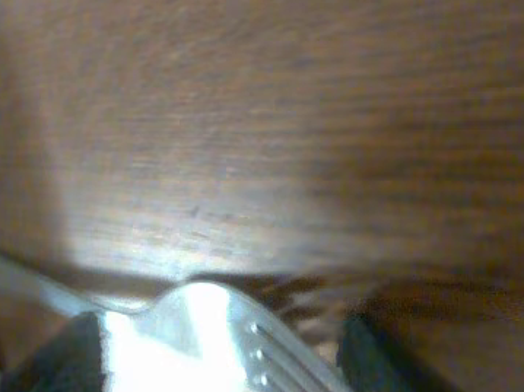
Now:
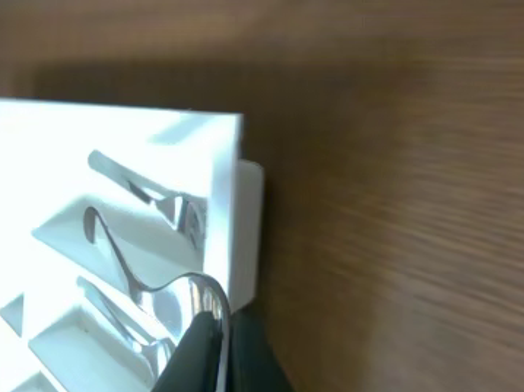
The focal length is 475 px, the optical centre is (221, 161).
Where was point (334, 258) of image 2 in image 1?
[2, 231]
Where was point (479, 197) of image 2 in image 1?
[63, 105]
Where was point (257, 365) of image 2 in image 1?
on the gripper
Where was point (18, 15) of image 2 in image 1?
out of view
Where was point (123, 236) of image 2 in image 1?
out of view
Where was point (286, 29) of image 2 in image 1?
out of view
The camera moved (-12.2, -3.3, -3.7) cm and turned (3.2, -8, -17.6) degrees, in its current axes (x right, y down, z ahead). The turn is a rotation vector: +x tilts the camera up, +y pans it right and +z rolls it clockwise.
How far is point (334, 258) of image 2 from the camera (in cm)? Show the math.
Match in image 1: (2, 231)
Lens distortion: small
With the camera's turn undone = (2, 231) rotated by (-3.2, 8, 17.6) degrees = (62, 197)
Parallax in x = 62 − 334 = -272 px
Pixels from centre = 62 − 221 = -159 px
Depth = (focal length × move right − pixels from centre × move ahead) / parallax = (475 × (-12.2) − (-159) × (-3.7)) / (-272) = (-5795 − 588.3) / (-272) = -6383.3 / (-272) = 23.5 cm
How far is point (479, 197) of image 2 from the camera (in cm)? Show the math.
Match in image 1: (63, 105)
Lens distortion: small
With the camera's turn undone = (63, 105) rotated by (-3.2, 8, 17.6) degrees = (153, 99)
Parallax in x = 153 − 479 = -326 px
Pixels from centre = 153 − 221 = -68 px
Depth = (focal length × move right − pixels from centre × move ahead) / parallax = (475 × (-12.2) − (-68) × (-3.7)) / (-326) = (-5795 − 251.6) / (-326) = -6046.6 / (-326) = 18.5 cm
